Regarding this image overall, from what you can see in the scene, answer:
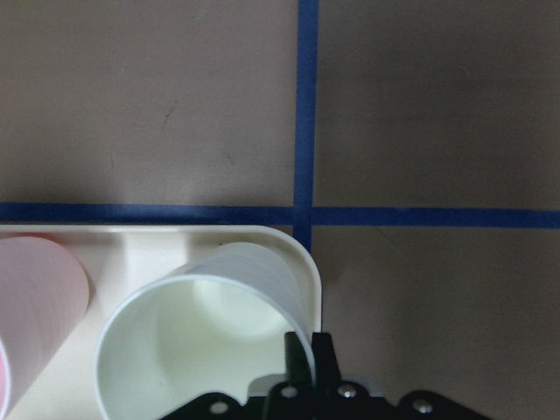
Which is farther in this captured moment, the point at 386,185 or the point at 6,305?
the point at 386,185

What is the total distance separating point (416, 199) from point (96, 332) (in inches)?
7.37

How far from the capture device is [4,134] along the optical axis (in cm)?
20.6

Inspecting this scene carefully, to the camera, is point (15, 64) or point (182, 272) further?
point (15, 64)

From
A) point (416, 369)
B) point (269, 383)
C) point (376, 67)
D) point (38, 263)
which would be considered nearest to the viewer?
point (269, 383)

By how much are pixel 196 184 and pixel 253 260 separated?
5.8 centimetres

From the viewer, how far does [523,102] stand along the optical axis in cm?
20.5

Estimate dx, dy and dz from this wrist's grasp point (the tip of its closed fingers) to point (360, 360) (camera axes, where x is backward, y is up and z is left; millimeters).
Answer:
(-66, -26, -31)

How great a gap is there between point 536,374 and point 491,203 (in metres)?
0.104

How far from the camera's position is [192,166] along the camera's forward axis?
209mm

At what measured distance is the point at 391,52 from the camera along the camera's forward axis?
0.201 m

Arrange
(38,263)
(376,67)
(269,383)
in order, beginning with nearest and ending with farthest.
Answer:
(269,383)
(38,263)
(376,67)

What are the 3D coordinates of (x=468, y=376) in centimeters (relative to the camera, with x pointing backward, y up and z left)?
(-22.8, -9.5, -10.5)

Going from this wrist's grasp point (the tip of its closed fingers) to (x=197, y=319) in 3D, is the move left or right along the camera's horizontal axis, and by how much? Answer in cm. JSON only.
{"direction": "left", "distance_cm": 5.5}

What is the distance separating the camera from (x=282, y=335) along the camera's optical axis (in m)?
0.207

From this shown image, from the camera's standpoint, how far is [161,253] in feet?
0.704

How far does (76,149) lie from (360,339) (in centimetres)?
18.2

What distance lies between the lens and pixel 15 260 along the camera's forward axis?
17.2 centimetres

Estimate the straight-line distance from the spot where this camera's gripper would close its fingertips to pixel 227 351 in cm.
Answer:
5.6

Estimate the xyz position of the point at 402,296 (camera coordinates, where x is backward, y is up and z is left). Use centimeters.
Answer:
(-22.1, -4.7, -6.4)

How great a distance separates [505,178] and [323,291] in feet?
0.369

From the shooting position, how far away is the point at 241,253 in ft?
0.609

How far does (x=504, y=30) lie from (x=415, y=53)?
1.79 inches

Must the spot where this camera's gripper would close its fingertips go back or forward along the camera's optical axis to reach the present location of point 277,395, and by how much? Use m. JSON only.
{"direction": "back", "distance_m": 0.048}

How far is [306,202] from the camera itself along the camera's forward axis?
8.37 inches

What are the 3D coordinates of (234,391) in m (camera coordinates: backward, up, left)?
(-0.179, -0.081, 0.022)

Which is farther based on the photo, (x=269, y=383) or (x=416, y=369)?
(x=416, y=369)
